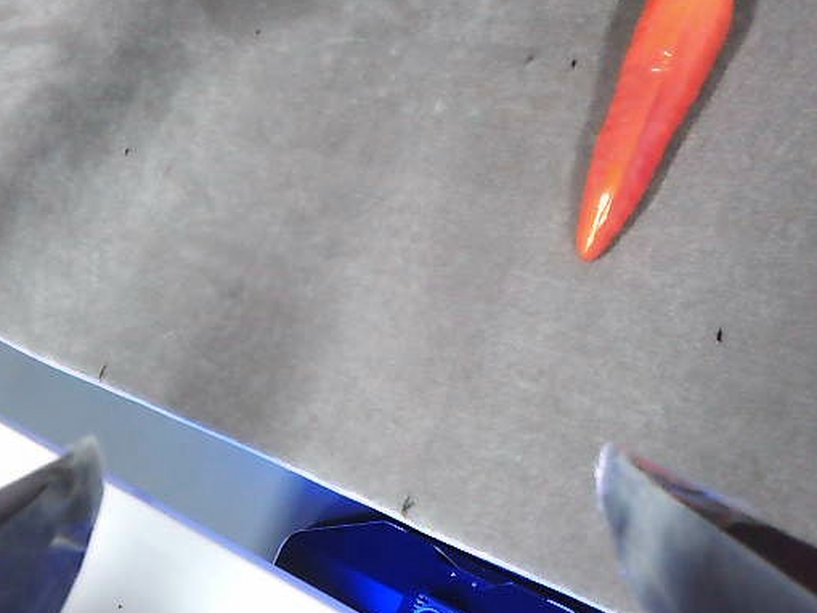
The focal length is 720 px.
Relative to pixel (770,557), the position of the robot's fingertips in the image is higher.
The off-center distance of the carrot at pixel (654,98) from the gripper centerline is 136 mm to the right.
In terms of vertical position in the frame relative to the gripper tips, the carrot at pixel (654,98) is further up.
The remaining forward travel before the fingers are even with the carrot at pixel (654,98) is 231 mm.
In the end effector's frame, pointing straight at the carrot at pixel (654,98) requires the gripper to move up.
